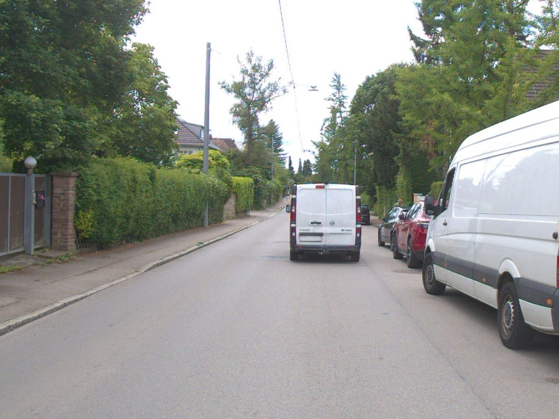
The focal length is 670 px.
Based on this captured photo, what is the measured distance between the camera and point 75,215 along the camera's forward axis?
1639 centimetres

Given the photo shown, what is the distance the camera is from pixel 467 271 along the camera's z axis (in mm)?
9505

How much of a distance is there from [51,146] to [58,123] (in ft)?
2.40

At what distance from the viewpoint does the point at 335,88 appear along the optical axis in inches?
2237

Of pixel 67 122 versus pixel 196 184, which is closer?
pixel 67 122

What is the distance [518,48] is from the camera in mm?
24470

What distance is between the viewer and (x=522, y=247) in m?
7.05

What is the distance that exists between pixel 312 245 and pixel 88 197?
215 inches

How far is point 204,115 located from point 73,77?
62.4 ft

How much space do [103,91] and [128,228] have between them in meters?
3.76

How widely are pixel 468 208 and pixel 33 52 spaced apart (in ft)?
33.4

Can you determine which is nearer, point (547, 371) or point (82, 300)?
point (547, 371)

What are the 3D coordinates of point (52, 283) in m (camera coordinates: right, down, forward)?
(-4.00, 1.25, 12.25)

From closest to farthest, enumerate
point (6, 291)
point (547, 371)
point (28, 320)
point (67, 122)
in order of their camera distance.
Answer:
1. point (547, 371)
2. point (28, 320)
3. point (6, 291)
4. point (67, 122)

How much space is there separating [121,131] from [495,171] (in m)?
29.6

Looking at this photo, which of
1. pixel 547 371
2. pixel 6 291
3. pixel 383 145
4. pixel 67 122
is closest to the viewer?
pixel 547 371

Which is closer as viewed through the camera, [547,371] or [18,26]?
[547,371]

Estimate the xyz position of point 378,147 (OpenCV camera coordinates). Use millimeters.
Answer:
(7366, -4354, 49359)

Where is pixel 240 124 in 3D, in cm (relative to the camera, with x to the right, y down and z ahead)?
(-433, -910, 7558)

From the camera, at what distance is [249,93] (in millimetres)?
77902

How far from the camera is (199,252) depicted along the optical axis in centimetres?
2042

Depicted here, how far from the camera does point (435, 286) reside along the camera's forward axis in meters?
11.5

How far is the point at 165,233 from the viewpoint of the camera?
26400 mm
